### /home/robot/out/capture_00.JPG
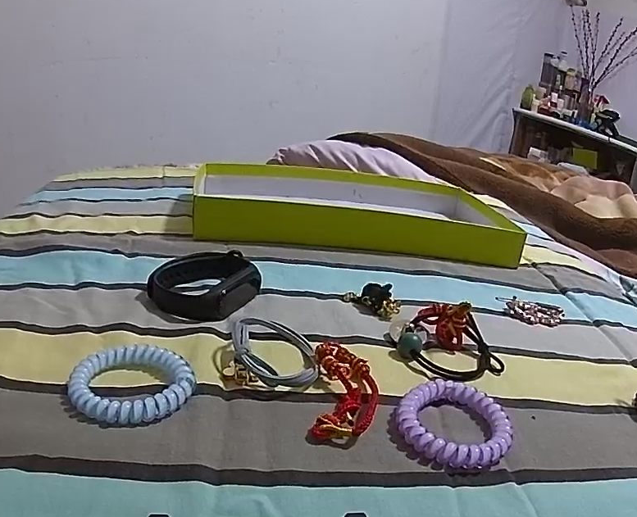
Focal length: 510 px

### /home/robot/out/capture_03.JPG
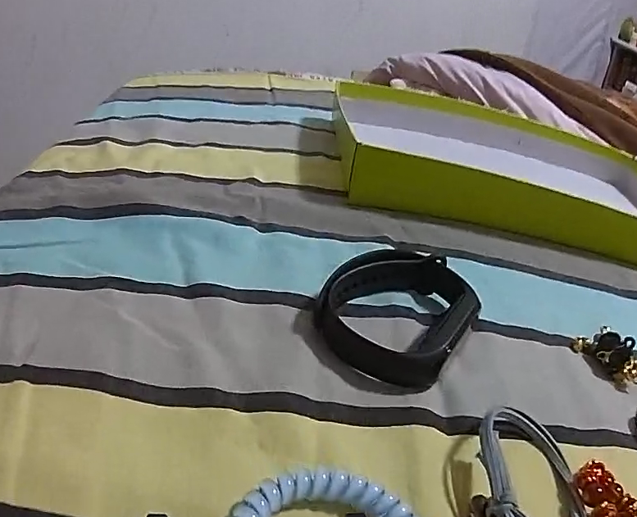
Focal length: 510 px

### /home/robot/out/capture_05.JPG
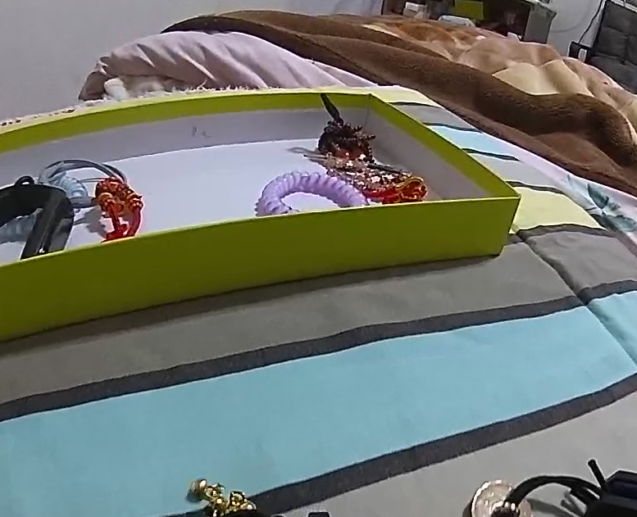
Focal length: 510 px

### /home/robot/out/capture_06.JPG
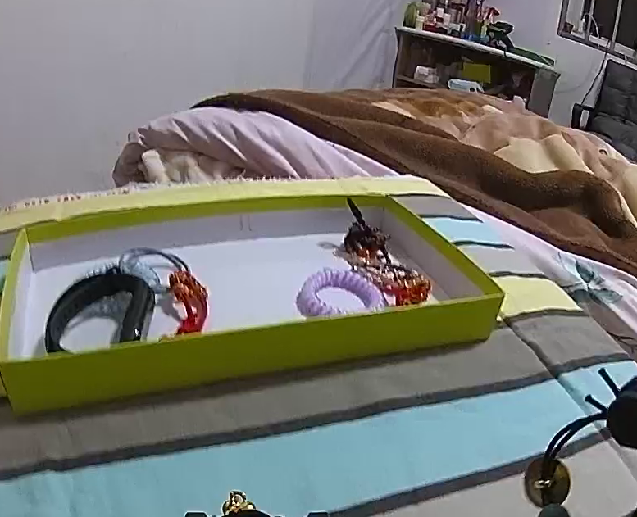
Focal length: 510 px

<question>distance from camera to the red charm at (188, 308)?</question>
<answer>27.4 cm</answer>
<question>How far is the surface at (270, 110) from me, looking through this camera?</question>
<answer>75.1 cm</answer>
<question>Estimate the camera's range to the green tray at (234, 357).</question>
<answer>23.0 cm</answer>
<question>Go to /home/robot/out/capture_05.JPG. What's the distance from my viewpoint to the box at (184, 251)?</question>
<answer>16.9 cm</answer>
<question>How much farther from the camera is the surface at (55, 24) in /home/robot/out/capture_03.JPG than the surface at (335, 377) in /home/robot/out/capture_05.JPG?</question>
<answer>83.0 cm</answer>
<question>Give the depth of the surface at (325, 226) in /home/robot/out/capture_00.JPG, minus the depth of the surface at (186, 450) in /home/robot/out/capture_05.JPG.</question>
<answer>25.2 cm</answer>
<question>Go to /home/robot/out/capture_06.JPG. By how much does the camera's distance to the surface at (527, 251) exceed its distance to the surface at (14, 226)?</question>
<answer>17.7 cm</answer>
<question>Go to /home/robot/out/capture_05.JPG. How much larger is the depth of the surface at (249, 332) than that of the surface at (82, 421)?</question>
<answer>4.2 cm</answer>
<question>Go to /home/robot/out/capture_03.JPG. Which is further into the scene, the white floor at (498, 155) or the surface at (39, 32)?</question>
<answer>The surface at (39, 32)</answer>
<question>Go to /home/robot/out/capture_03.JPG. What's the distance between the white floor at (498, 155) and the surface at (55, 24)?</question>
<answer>107.4 cm</answer>
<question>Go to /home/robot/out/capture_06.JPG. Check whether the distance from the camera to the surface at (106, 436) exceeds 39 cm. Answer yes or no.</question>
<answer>No</answer>
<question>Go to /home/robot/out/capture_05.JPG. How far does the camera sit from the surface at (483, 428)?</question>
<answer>15.4 cm</answer>
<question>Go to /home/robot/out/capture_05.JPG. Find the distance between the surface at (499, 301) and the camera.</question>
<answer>21.4 cm</answer>
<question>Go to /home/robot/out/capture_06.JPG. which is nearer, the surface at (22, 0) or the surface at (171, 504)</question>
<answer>The surface at (171, 504)</answer>
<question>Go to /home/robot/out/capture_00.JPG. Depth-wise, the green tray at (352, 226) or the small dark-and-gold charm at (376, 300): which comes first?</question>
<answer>The small dark-and-gold charm</answer>
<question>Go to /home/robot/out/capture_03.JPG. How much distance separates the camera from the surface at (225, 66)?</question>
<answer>128.4 cm</answer>
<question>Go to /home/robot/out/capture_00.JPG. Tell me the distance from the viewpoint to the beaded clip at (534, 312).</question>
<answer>34.1 cm</answer>
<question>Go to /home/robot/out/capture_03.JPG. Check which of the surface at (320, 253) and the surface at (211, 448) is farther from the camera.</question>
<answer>The surface at (320, 253)</answer>
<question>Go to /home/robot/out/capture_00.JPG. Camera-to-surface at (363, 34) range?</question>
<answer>175.2 cm</answer>
